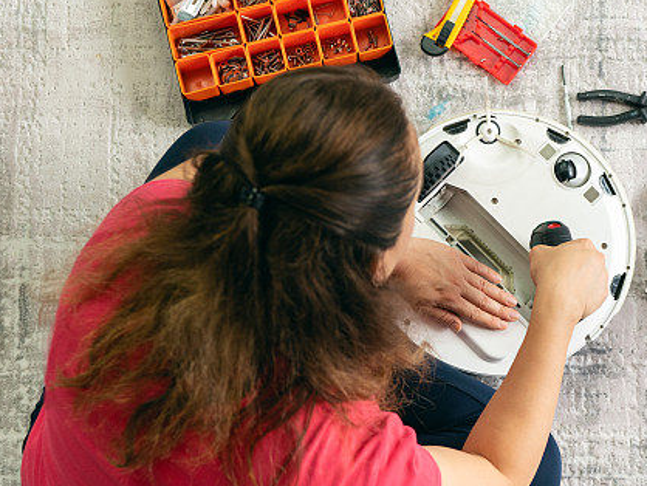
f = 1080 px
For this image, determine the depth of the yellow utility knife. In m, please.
1.52
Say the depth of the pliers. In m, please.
1.52
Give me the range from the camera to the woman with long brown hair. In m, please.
0.94
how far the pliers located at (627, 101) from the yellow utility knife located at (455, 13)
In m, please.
0.27
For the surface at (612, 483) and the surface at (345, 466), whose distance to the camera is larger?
surface at (612, 483)
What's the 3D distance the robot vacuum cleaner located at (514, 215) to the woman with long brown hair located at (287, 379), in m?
0.57
